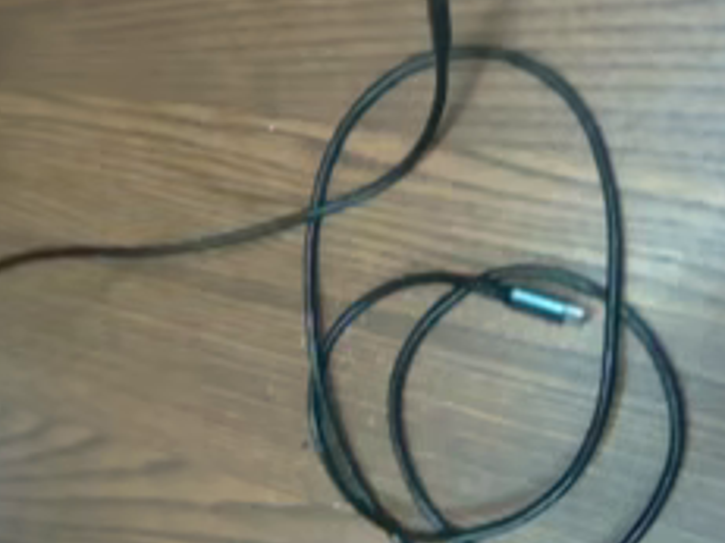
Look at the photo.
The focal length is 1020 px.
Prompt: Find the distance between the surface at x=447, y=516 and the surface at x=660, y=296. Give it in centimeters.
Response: 12.5 cm

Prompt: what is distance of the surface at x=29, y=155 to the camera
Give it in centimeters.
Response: I'd say 50.9 cm.

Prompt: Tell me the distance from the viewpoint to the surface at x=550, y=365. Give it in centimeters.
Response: 40.3 cm or so.

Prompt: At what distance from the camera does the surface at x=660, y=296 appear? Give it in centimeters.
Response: It's about 38.5 cm away.

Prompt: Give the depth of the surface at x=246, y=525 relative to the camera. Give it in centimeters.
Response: Maybe 46.3 cm.

